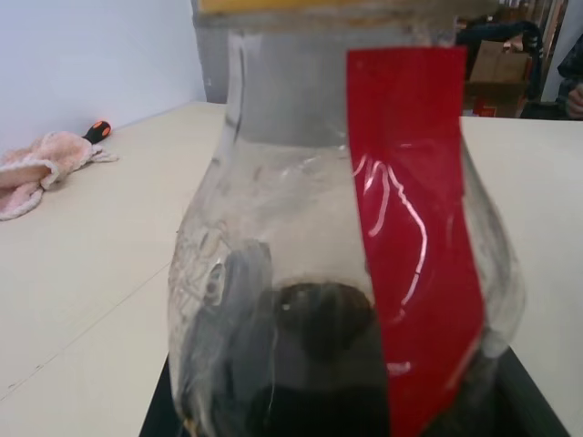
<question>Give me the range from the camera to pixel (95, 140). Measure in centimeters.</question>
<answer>It's 59.1 cm away.</answer>
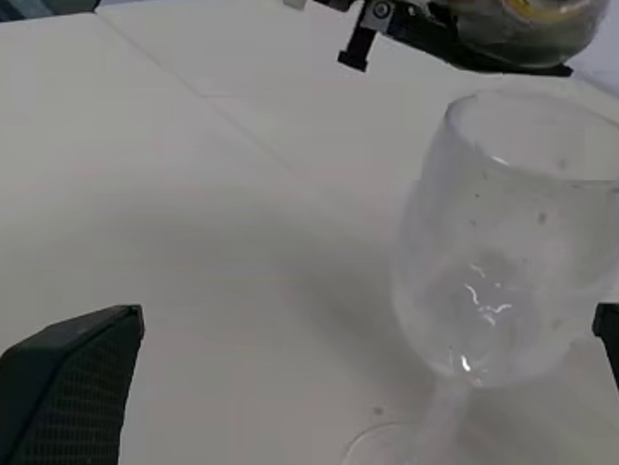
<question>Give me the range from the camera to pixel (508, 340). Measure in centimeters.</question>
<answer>It's 21.4 cm away.</answer>
